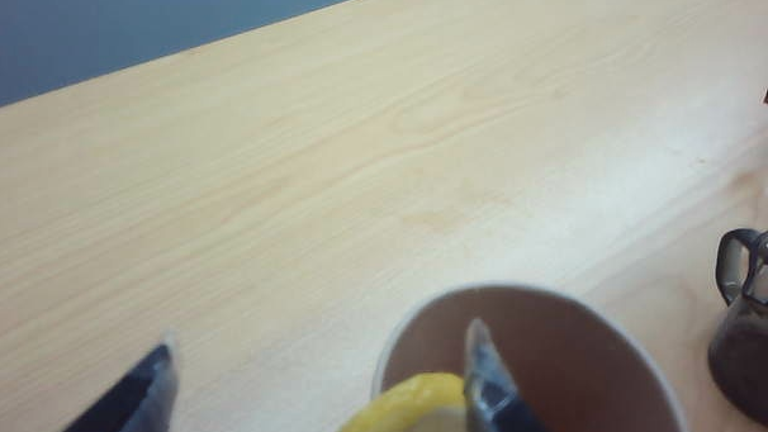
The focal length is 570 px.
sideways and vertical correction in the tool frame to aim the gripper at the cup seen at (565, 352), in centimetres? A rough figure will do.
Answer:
You'd move 7cm right and 6cm down.
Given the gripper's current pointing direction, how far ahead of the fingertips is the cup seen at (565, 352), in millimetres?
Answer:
The cup seen at (565, 352): 54mm.
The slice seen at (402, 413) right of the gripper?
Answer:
Yes.
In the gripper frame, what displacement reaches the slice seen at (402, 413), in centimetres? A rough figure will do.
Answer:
Shift 1cm right, 2cm down and 1cm forward.
